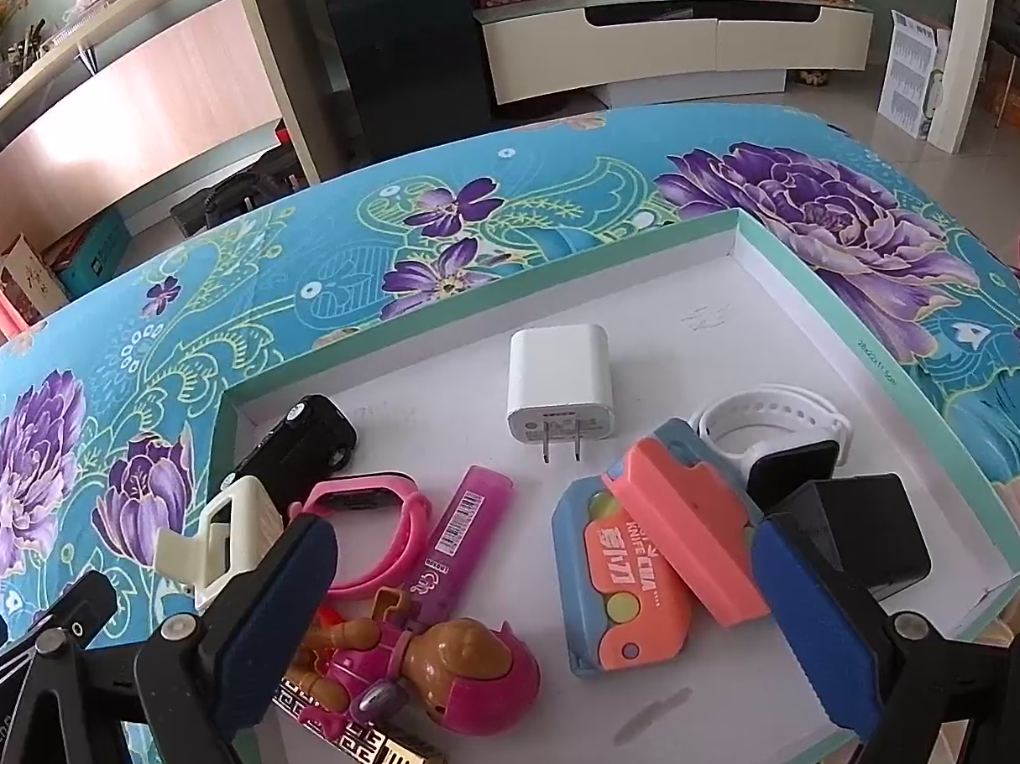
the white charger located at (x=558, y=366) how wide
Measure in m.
0.041 metres
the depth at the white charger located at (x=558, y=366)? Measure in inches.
8.1 inches
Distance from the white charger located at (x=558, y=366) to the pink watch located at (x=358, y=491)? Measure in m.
0.095 metres
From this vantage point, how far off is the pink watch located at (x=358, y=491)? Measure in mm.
191 millimetres
